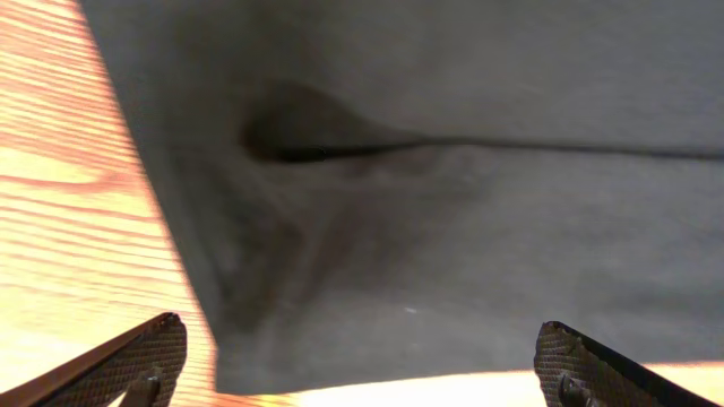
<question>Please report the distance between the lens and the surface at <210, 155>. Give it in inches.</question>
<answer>6.4in.</answer>
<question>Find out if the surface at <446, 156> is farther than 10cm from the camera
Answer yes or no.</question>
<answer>Yes.</answer>
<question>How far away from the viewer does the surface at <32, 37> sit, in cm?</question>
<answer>14.0cm.</answer>
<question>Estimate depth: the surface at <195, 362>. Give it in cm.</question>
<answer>22.4cm.</answer>
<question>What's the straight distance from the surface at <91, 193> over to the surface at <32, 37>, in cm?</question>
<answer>6.7cm.</answer>
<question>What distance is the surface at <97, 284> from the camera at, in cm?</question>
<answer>19.5cm.</answer>
